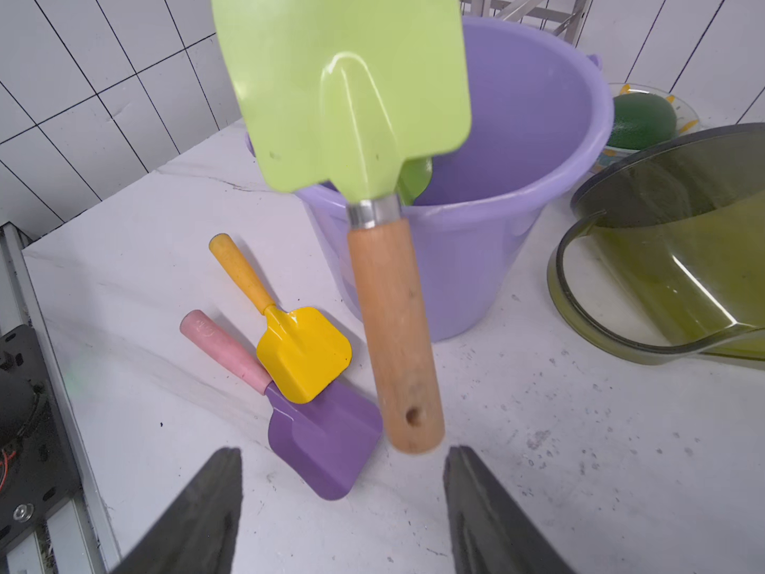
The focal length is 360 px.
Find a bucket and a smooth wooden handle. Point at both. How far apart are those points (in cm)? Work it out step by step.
Bucket: at (511, 70), depth ≈ 27.5 cm
Smooth wooden handle: at (226, 252), depth ≈ 37.5 cm
Offset across the image ≈ 28.5 cm
Depth offset = 37.5 - 27.5 = 10.0 cm
Straight-line distance = √(offset across the image² + depth offset²) = √(28.5² + 10.0²) = 30.2 cm
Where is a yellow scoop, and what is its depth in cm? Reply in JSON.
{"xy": [303, 351], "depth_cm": 32.4}
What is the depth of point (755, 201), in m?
0.245
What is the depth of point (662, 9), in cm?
44.5
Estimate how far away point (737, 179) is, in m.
0.252
